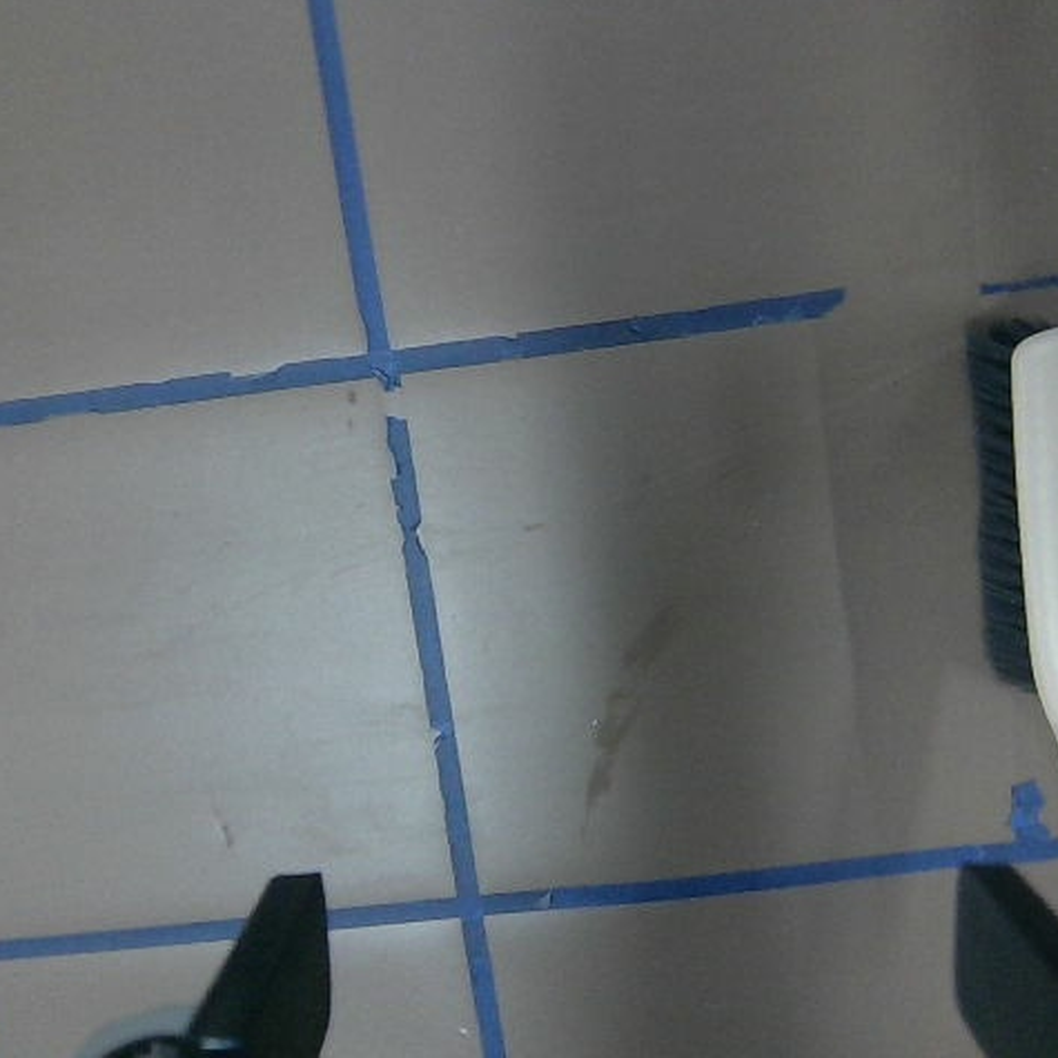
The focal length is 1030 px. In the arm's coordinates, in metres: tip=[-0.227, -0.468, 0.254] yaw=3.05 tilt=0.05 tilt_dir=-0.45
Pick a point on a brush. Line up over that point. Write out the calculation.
Brush: pixel (1050, 384)
Where the gripper would land: (617, 601)
Gap right in the image ≈ 0.149 m
Gap up in the image ≈ 0.083 m
Image right, in the arm's axes = (cos(yaw), sin(yaw)) = (cos(3.05), sin(3.05)) = (-0.996, 0.091)
Image up, in the arm's axes = (-sin(yaw), cos(yaw)) = (-0.091, -0.996)
Move = gap right × image right + gap up × image up = 0.149 × (-0.996, 0.091) + 0.083 × (-0.091, -0.996) = (-0.156, -0.069) m
Goal = tip + move = (-0.227, -0.468) + (-0.156, -0.069) = (-0.383, -0.537) m
Length of the move = √((-0.156)² + (-0.069)²) = 0.171 m
Lined up before moving (within 0.02 m)? 0.171 ≥ 0.02, so no
